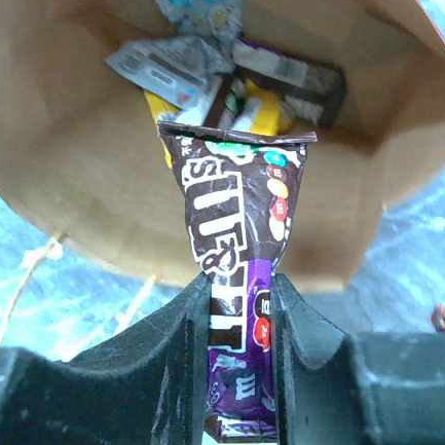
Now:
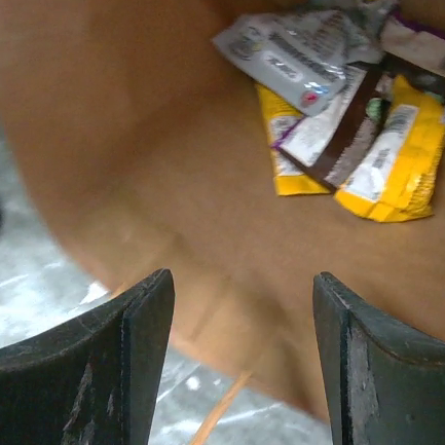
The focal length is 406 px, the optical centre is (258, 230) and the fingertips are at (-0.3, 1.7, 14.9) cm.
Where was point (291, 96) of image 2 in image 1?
[170, 97]
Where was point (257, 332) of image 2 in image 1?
[161, 253]
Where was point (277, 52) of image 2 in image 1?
[157, 68]
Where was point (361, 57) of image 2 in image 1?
[217, 68]
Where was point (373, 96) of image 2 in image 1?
[229, 94]
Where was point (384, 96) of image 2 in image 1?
[238, 94]
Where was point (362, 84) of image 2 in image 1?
[220, 87]
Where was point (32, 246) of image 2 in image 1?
out of view
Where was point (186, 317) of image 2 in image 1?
[110, 249]
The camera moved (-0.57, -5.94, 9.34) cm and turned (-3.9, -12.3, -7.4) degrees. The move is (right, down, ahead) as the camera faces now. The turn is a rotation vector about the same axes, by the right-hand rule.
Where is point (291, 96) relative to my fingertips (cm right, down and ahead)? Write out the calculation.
Match in image 1: (170, 97)
Lens distortion: small
Without the rotation = (170, 97) rotated by (3.9, 12.3, 7.4) degrees = (277, 64)
Parallax in y = 64 - 96 = -32 px
Pixels from centre = 64 - 230 = -166 px
Depth = (focal length · move down - pixels from centre · move ahead) / parallax = (406 · (-5.94) - (-166) · 9.34) / (-32) = (-2411.64 - (-1550.44)) / (-32) = -861.2 / (-32) = 26.9 cm
Right of the camera = (x - centre x) · depth / focal length = (291 - 258) · 26.9 / 406 = 2.2 cm
Down from the camera = (y - centre y) · depth / focal length = (96 - 230) · 26.9 / 406 = -8.9 cm
From the fingertips = (right, down, depth) - fingertips = (2.2, -8.9, 26.9) - (-0.3, 1.7, 14.9) = (2.5, -10.6, 12.0) cm
Between the fingers? no
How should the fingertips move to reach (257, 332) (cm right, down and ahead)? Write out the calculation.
Match in image 1: (161, 253)
Lens distortion: small
Without the rotation = (161, 253) rotated by (3.9, 12.3, 7.4) degrees = (249, 218)
Parallax in y = 218 - 332 = -114 px
Pixels from centre = 218 - 230 = -12 px
Depth = (focal length · move down - pixels from centre · move ahead) / parallax = (406 · (-5.94) - (-12) · 9.34) / (-114) = (-2411.64 - (-112.08)) / (-114) = -2299.56 / (-114) = 20.2 cm
Right of the camera = (x - centre x) · depth / focal length = (257 - 258) · 20.2 / 406 = 0.0 cm
Down from the camera = (y - centre y) · depth / focal length = (332 - 230) · 20.2 / 406 = 5.1 cm
From the fingertips = (right, down, depth) - fingertips = (0.0, 5.1, 20.2) - (-0.3, 1.7, 14.9) = (0.3, 3.4, 5.3) cm
Between the fingers? no
